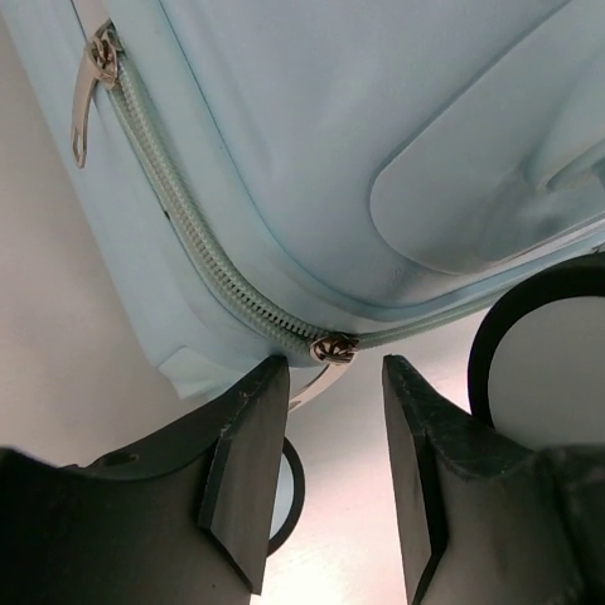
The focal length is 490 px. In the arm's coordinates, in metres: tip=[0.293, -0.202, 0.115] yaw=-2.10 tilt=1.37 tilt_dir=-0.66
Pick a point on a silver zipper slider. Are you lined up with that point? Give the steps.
Silver zipper slider: at (333, 349)
Spot straight below the gripper: (333, 363)
Gap right in the image ≈ -0.002 m
Gap up in the image ≈ 0.003 m
Image right, in the arm's axes = (cos(yaw), sin(yaw)) = (cos(-2.10), sin(-2.10)) = (-0.505, -0.863)
Image up, in the arm's axes = (-sin(yaw), cos(yaw)) = (0.863, -0.505)
Move = gap right × image right + gap up × image up = -0.002 × (-0.505, -0.863) + 0.003 × (0.863, -0.505) = (0.004, 0.000) m
Target = tip + move = (0.293, -0.202) + (0.004, 0.000) = (0.297, -0.202) m
Length of the move = √(0.004² + 0.000²) = 0.004 m
Lined up (within 0.02 m)? 0.004 < 0.02, so yes
